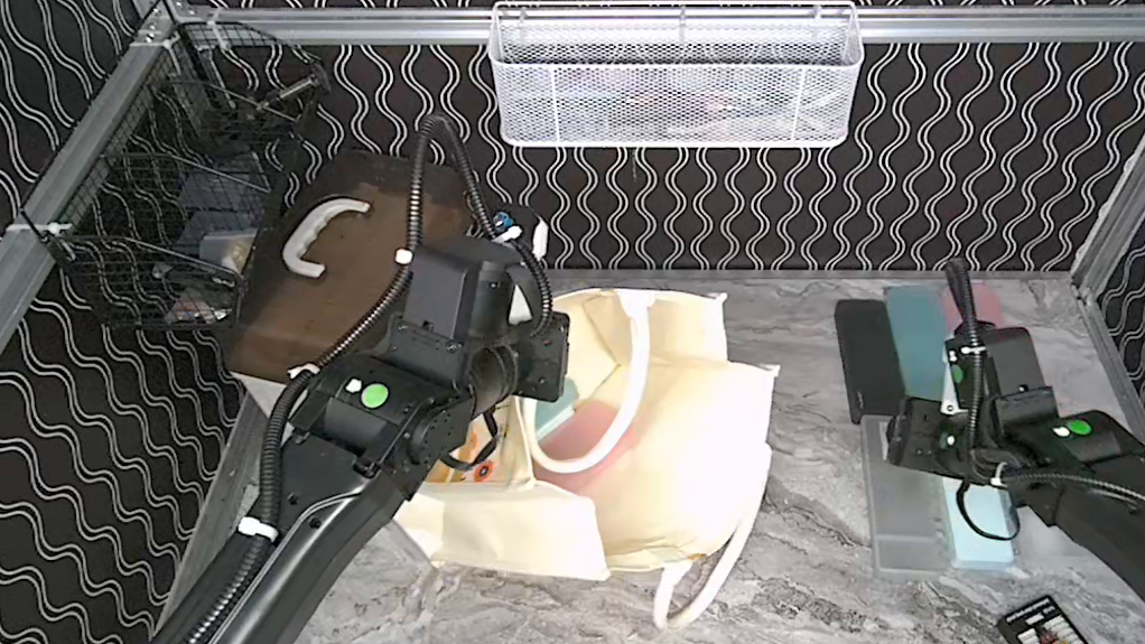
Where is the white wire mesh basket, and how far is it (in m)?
(555, 73), 0.864 m
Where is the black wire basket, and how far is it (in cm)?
(169, 217), 94.7 cm
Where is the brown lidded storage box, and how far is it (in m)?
(342, 231), 1.013 m
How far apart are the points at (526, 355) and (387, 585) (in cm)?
44.0
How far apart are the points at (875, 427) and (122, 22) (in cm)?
95.9
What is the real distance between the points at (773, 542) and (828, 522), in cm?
7.1
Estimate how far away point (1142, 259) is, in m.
1.15
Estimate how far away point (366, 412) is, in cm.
48.0
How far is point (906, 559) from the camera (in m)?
0.94
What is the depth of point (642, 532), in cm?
86.2
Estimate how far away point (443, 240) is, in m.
0.54
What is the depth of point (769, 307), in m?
1.20
